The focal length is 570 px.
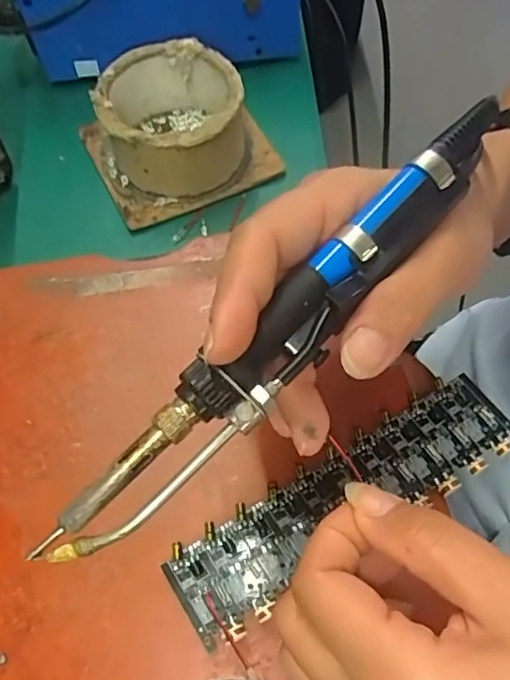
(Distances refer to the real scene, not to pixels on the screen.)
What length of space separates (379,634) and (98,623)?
5.15 inches

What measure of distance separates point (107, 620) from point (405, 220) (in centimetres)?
19.1

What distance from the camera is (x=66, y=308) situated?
30.4cm

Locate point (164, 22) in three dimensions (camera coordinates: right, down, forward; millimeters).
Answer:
(-58, -202, 423)

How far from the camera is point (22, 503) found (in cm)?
24.9

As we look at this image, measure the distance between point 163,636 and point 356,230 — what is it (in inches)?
6.80

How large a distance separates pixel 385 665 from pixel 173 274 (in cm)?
22.4

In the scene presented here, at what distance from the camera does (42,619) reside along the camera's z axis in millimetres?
223

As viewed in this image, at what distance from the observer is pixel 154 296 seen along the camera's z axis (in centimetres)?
30.5

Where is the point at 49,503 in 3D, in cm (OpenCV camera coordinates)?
(-9.0, 7.5, 24.8)

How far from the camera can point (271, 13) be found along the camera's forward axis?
424mm

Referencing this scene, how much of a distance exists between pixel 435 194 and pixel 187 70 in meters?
0.254

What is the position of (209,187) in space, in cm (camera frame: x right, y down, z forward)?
(-2.7, -9.0, 38.6)

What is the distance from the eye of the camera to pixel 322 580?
0.160 meters

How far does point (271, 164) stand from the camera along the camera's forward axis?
1.312 ft

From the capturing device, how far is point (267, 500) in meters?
0.241

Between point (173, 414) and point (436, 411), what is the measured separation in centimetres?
13.6

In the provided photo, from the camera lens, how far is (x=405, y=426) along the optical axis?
0.842 ft
